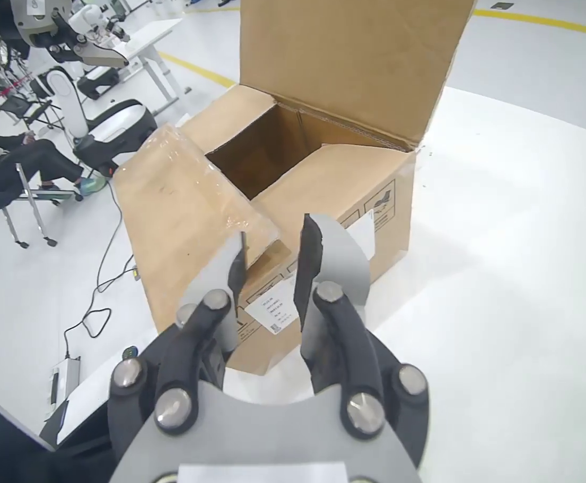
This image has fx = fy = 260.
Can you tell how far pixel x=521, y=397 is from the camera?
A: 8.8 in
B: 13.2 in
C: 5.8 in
A
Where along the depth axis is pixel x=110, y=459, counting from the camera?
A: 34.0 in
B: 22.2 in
B
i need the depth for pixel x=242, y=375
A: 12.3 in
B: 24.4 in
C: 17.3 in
A
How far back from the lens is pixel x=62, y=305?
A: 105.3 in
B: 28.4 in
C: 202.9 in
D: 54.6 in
D
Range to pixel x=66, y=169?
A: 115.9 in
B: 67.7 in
B
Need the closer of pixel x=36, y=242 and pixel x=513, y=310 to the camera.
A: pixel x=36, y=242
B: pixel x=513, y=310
B
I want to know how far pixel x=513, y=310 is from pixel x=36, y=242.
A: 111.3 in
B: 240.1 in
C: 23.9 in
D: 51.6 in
A
